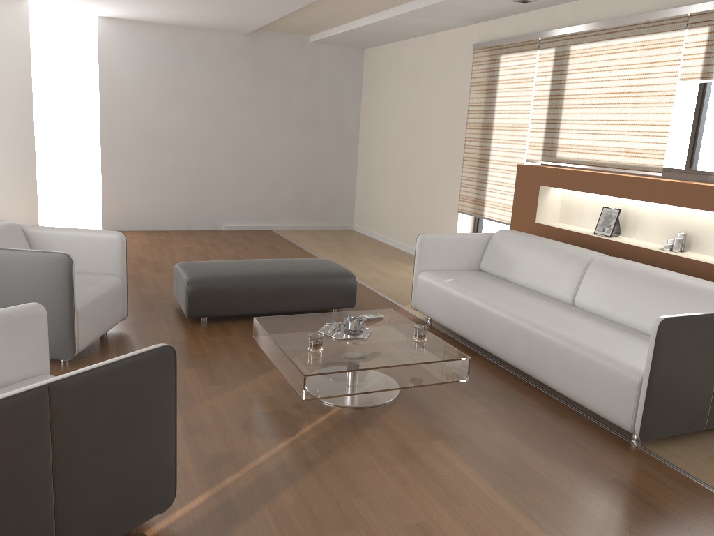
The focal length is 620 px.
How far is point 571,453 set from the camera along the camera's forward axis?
2851 mm

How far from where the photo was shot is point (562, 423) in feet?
10.3

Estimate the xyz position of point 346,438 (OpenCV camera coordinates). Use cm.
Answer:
(-5, 79, 286)

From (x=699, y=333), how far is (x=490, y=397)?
1.09m

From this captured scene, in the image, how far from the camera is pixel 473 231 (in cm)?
665

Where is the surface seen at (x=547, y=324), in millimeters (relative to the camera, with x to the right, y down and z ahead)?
(1085, 321, 3532)

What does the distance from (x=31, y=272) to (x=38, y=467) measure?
192cm

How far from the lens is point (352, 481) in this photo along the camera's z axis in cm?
251

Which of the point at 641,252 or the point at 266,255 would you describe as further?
the point at 266,255

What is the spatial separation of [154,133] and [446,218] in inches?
149

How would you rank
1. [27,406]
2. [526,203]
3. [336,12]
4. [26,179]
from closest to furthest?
[27,406], [526,203], [336,12], [26,179]

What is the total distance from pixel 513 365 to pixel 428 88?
165 inches

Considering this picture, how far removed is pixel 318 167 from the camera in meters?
8.63

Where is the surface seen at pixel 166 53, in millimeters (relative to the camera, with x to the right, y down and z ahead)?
(-2313, -2610, 7528)

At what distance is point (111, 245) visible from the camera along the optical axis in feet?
13.1

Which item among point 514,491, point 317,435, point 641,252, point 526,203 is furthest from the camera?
point 526,203

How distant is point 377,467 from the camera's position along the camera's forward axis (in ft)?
8.63

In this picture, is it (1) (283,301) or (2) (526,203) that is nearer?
(1) (283,301)

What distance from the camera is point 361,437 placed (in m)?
2.88

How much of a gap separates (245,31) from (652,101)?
5052 millimetres

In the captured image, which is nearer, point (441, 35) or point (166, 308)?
point (166, 308)

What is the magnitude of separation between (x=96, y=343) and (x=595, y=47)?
13.6 ft

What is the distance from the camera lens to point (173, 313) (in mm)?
4551
